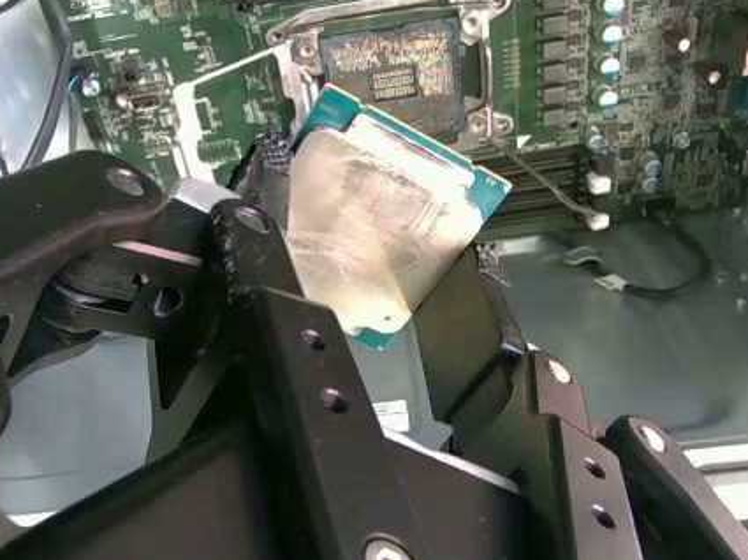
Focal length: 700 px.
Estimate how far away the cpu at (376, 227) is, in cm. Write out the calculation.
Real size ~ 3.9 cm
Endpoints: (288, 176), (448, 269)
Apparent size = sqrt((448 - 288)**2 + (269 - 176)**2) = 185 px
Depth = focal length * real size / apparent size = 700 * 3.9 / 185 = 14.8 cm
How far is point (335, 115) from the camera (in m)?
0.14
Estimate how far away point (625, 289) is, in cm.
31.3
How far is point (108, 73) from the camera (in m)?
0.31
